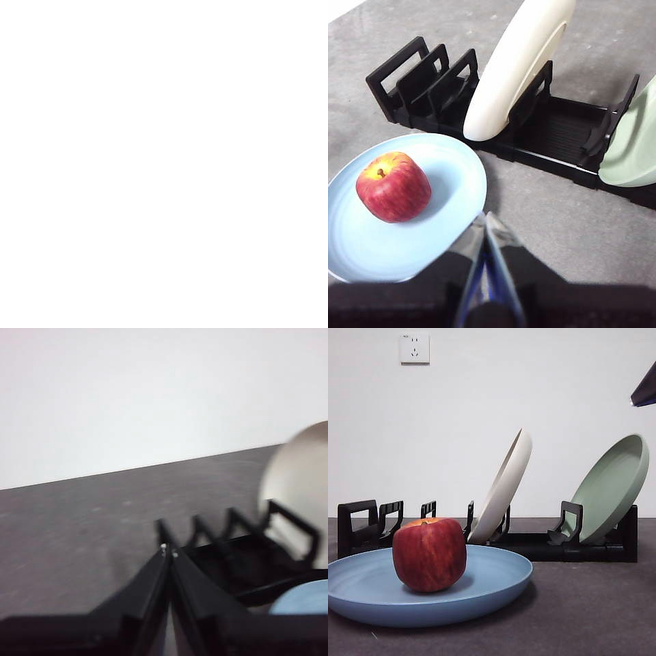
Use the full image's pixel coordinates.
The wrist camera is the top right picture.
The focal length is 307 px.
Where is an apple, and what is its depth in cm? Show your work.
Pixel: (393, 187)
Edges: (369, 164), (419, 213)
Size in the image = √((419 - 369)² + (213 - 164)²) = 70 px
Real size ≈ 7.3 cm
Distance from the camera = focal length × real size / size in the image = 307 × 7.3 / 70 = 32.0 cm
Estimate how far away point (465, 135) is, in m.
0.326
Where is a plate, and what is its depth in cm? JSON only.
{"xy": [453, 171], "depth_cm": 37.8}
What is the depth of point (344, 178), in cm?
38.6
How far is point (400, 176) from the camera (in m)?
0.304
